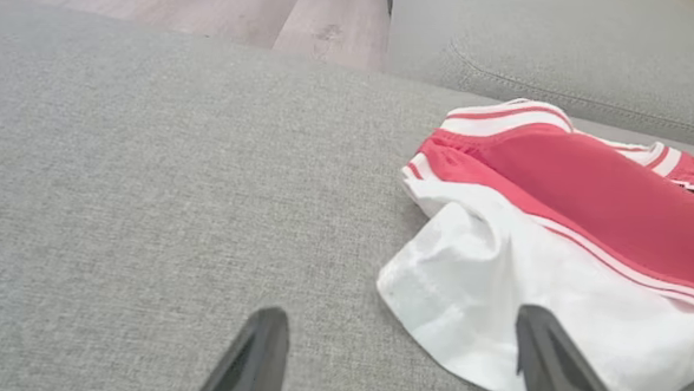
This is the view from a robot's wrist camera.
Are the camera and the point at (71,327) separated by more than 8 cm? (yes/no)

Yes

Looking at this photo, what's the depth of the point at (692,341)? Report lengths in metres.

0.178 m

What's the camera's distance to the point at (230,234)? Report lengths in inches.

8.5 in

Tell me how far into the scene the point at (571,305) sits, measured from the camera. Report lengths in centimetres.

17.8 cm

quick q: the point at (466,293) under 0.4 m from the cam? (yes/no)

Yes

